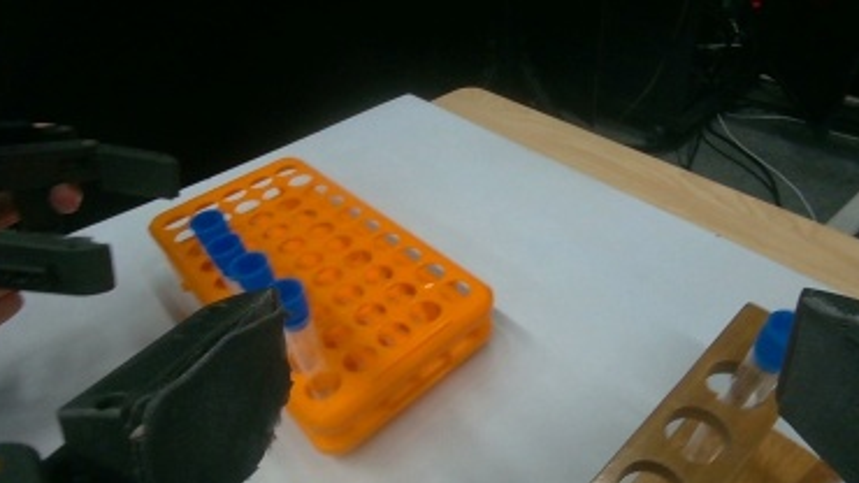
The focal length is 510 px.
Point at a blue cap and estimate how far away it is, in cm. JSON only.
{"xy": [776, 330], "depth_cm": 16.4}
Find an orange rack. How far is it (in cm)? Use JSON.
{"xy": [400, 305], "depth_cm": 28.8}
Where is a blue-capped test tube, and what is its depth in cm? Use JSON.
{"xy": [300, 330], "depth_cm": 21.4}
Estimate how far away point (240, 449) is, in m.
0.074
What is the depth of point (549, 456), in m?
0.269
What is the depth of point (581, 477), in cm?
25.9
